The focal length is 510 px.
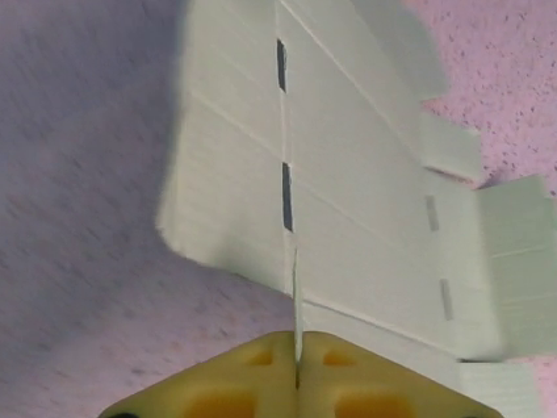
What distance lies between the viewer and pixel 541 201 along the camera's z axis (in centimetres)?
28.7

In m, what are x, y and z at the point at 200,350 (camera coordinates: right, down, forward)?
(-0.038, 0.068, 0.254)

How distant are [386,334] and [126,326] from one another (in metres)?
0.130

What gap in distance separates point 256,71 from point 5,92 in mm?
210

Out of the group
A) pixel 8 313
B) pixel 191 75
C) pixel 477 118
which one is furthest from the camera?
pixel 477 118

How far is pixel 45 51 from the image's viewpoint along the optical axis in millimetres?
302

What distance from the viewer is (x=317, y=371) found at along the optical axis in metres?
0.076

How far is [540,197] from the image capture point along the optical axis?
0.288 metres

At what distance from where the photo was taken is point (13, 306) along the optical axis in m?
0.252

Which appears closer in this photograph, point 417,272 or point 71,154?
point 417,272

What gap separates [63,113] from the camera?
0.950 feet

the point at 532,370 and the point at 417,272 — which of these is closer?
the point at 417,272

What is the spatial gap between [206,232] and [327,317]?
0.203 ft

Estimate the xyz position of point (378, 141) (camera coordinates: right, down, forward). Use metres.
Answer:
(0.045, -0.030, 0.225)

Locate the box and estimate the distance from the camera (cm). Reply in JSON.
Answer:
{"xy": [357, 213], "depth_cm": 19.1}

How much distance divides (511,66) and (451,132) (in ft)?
0.275

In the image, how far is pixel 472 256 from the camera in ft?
0.921

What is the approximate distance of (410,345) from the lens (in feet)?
0.682
